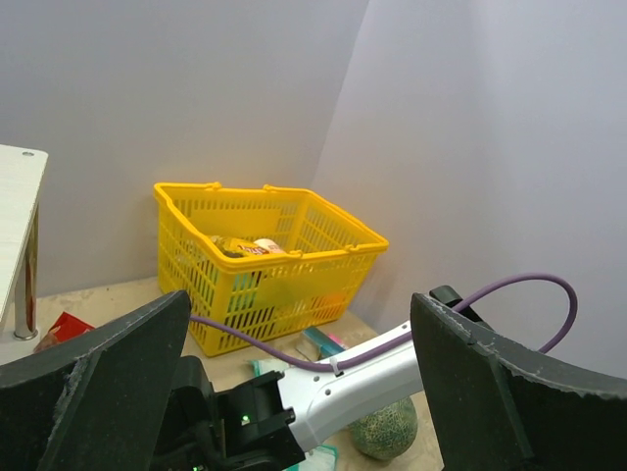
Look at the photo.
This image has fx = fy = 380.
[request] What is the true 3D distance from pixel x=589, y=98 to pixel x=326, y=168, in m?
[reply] 0.637 m.
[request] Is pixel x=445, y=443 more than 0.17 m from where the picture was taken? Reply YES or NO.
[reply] NO.
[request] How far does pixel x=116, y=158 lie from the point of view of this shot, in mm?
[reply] 715 mm.
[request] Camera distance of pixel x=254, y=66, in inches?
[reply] 32.6 in.
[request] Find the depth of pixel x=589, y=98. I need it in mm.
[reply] 681 mm.
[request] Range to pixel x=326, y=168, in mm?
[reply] 1112 mm.
